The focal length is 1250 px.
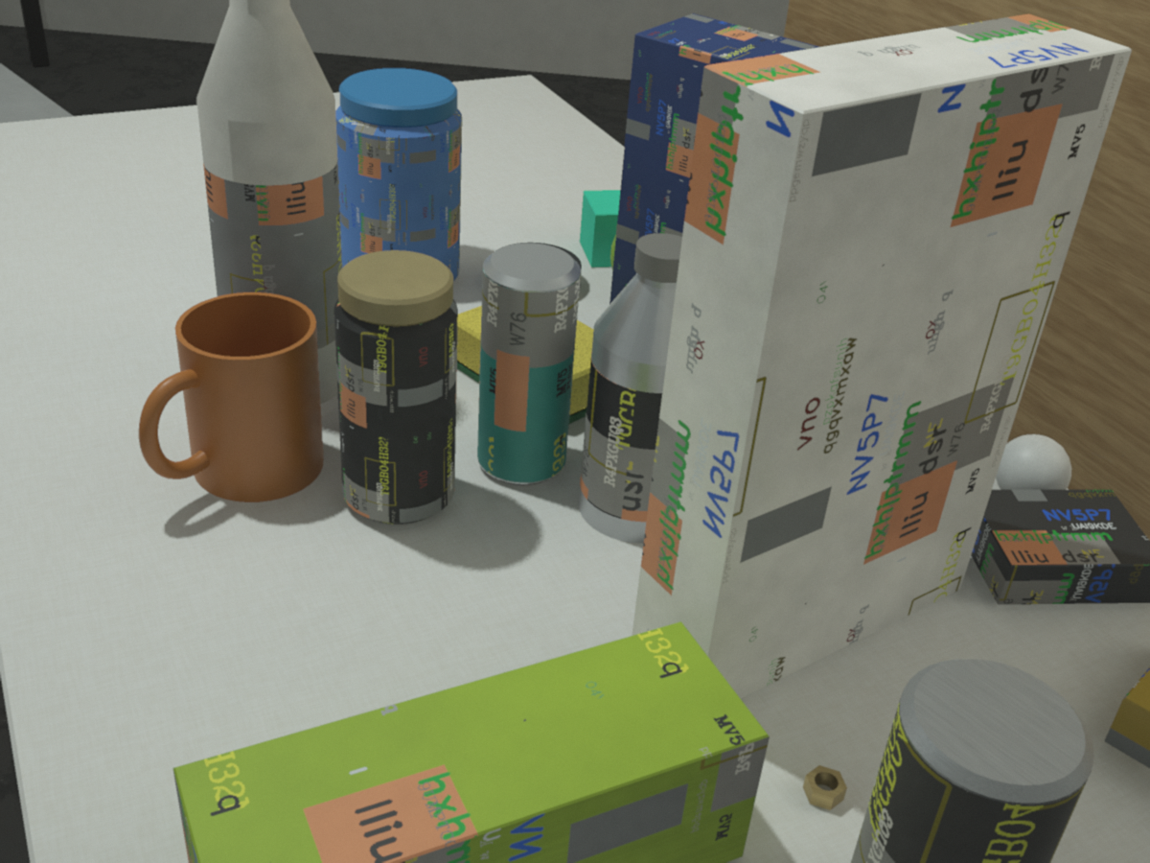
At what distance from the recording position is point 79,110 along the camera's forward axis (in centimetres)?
326.7

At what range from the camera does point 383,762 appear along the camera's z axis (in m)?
0.46

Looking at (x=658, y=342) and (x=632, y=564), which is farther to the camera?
(x=632, y=564)

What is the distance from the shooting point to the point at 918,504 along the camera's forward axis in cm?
60.2

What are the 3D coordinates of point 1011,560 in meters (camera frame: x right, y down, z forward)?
(0.230, 0.068, 0.656)

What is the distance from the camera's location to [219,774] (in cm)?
44.8

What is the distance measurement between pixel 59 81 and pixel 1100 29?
308.3cm

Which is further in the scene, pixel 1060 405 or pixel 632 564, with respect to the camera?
pixel 1060 405

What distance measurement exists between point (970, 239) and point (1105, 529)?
25.2 centimetres

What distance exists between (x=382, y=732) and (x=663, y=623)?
164 mm

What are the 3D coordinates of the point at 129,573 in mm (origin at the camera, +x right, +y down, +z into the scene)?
(-230, 73, 642)

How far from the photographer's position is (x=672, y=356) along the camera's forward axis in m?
0.52

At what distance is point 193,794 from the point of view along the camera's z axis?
440 mm

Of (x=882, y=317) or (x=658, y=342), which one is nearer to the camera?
(x=882, y=317)

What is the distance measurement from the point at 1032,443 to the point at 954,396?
0.18m

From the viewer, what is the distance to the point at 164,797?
528 millimetres

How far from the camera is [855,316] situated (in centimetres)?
49.5
